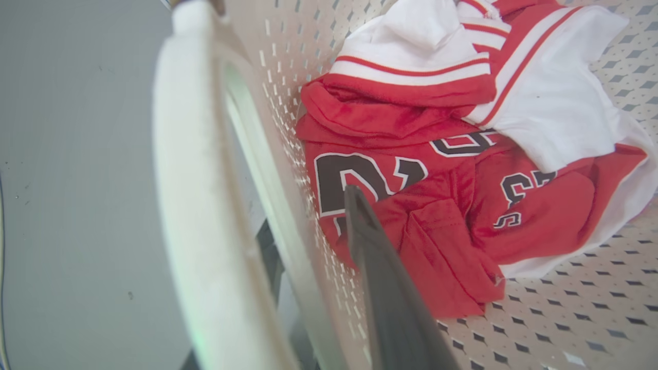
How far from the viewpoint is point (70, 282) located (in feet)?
1.379

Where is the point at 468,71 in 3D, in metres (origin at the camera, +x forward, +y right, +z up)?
(0.188, 0.106, 0.080)

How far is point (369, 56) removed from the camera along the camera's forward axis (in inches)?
7.73

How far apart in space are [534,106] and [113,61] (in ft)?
2.111

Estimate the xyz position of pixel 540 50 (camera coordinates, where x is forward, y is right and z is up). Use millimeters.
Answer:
(184, 162, 96)

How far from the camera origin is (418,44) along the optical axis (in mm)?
188

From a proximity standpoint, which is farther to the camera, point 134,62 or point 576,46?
point 134,62

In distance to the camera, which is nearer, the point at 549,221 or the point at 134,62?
the point at 549,221

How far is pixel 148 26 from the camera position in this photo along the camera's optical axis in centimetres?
46.0

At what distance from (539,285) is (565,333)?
44 millimetres

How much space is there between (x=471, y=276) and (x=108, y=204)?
555 millimetres

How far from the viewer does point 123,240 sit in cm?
42.6

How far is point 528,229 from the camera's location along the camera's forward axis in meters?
0.190

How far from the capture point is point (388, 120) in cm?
19.8

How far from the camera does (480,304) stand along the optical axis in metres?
0.188

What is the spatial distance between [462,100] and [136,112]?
52.5 cm

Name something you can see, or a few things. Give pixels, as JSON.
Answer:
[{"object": "white handle", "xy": [189, 180]}]
